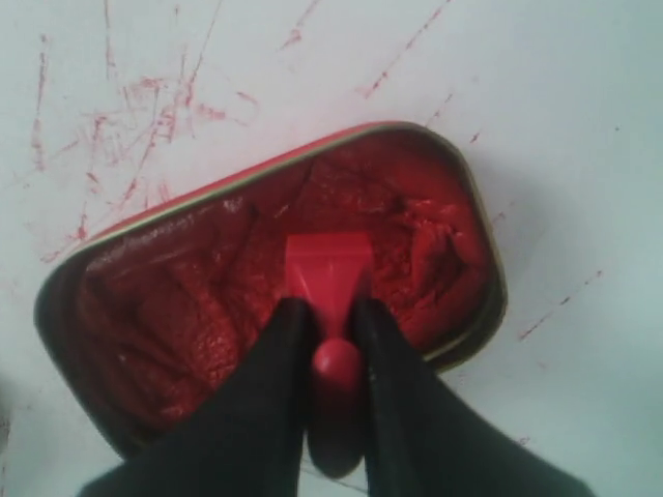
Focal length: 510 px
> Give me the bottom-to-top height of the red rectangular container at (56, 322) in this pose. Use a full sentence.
In this pose, the height of the red rectangular container at (56, 322) is 21 mm.
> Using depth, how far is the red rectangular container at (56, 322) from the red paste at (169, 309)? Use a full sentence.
The Euclidean distance from the red rectangular container at (56, 322) to the red paste at (169, 309) measures 31 mm.
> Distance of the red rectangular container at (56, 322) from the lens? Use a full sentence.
In this image, the depth of the red rectangular container at (56, 322) is roughly 148 mm.
